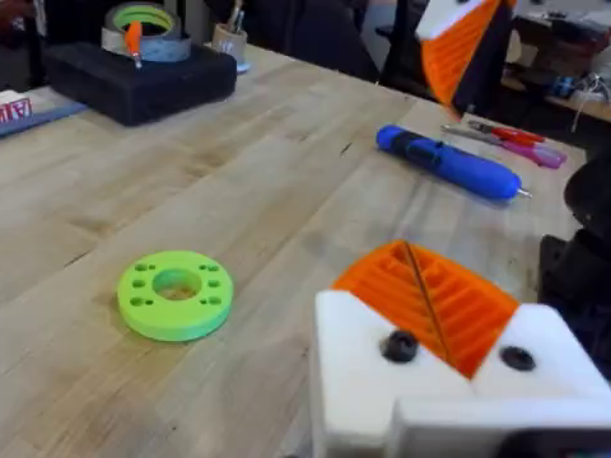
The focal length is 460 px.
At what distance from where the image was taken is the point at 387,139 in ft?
2.220

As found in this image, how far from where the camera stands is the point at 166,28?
0.690m

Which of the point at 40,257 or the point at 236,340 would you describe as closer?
the point at 236,340

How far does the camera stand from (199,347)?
34.2 cm

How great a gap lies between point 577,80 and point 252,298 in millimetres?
1864

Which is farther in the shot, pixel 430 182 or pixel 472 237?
pixel 430 182

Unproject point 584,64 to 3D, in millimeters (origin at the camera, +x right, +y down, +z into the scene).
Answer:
(1040, -614, 1759)

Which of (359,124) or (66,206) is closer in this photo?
(66,206)

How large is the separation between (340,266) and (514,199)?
327 mm

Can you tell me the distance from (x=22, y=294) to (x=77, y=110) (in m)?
0.350

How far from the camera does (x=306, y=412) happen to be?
315 mm

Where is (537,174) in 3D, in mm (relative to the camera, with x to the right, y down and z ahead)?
(360, -84, 728)

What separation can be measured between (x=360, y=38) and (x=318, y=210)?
1.513 meters

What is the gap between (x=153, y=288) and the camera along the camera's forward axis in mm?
360

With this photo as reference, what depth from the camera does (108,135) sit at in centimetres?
58.3

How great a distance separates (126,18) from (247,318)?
530 millimetres

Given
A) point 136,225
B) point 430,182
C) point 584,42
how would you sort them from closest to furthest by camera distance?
point 136,225
point 430,182
point 584,42

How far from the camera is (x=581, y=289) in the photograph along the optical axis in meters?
0.407

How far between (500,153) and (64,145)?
2.126ft

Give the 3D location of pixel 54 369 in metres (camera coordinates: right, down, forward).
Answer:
(-0.168, 0.094, 0.305)

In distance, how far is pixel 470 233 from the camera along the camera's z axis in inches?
21.66

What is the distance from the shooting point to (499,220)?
1.921ft

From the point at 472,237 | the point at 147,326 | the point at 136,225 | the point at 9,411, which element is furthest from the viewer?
the point at 472,237
